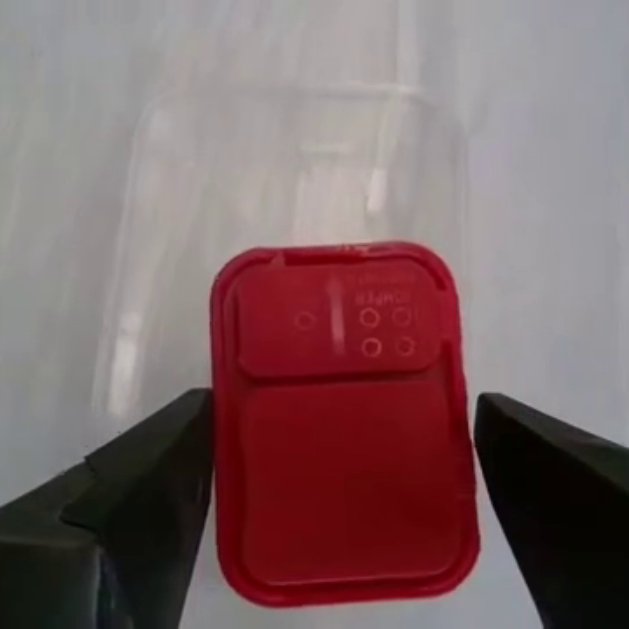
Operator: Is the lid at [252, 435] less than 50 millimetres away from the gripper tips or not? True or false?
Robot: true
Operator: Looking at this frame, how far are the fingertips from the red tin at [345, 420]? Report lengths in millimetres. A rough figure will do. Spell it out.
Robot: six millimetres
